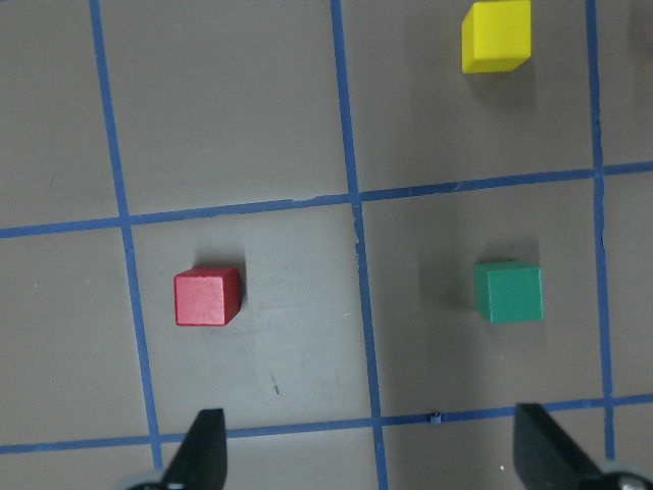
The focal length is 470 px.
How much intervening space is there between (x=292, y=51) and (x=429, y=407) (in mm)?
388

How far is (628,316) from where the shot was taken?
0.478 m

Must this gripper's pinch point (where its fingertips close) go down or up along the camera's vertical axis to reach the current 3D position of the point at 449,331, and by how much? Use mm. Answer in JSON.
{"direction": "down", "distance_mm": 29}

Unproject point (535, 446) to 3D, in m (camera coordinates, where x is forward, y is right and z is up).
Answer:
(0.129, 0.056, -0.055)

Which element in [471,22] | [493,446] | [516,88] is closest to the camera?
[471,22]

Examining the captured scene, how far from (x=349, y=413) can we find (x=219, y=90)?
1.173 ft

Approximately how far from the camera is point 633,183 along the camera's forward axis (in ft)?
1.525

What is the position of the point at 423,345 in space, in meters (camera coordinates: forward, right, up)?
(0.489, 0.098, -0.102)

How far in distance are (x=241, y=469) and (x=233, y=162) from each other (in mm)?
327

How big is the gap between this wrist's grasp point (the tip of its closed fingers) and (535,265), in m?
0.325

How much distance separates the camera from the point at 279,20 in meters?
0.462

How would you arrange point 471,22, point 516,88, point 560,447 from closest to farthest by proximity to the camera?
point 560,447 < point 471,22 < point 516,88

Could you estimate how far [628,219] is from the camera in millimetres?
469

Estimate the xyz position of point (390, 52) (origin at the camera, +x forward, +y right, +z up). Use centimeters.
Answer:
(46.1, 5.9, 18.9)

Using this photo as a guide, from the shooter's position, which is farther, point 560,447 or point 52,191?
point 52,191

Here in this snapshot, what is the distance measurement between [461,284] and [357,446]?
0.204 meters

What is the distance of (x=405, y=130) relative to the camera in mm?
468

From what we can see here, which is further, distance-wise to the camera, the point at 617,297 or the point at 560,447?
the point at 617,297

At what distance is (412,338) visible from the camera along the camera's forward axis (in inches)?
19.24

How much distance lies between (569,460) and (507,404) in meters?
0.418

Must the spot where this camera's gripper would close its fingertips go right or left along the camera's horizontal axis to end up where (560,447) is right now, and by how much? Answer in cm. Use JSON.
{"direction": "right", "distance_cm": 4.5}

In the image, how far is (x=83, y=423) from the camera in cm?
51.2

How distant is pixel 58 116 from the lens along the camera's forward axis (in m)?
0.479

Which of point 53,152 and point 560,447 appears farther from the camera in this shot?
point 53,152

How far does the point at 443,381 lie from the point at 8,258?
0.473 m

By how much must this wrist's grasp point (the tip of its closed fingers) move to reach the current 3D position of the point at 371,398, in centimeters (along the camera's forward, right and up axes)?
(33.7, 3.2, -10.2)

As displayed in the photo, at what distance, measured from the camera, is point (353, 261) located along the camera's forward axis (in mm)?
483
